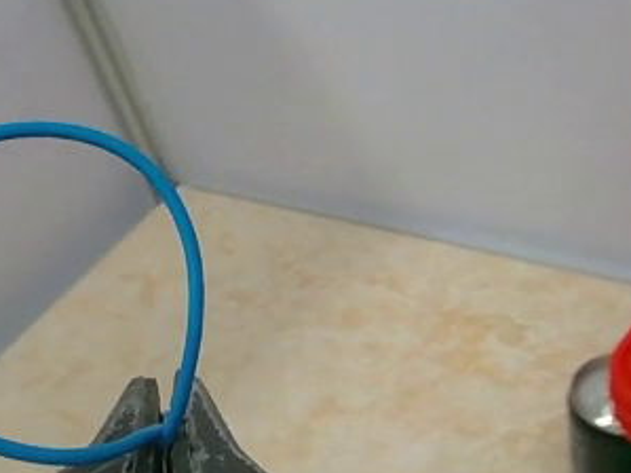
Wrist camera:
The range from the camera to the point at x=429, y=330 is 71.9 centimeters.
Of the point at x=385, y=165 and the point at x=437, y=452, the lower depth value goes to the point at x=437, y=452.
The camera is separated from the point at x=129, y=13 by 87.4 centimeters.
